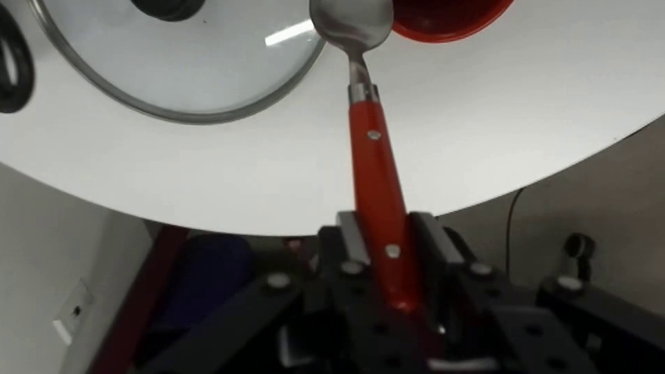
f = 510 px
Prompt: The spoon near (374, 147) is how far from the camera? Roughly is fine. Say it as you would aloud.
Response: one hundred seventy-nine millimetres

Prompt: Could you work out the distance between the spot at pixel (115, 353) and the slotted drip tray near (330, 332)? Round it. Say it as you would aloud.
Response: no slotted drip tray visible

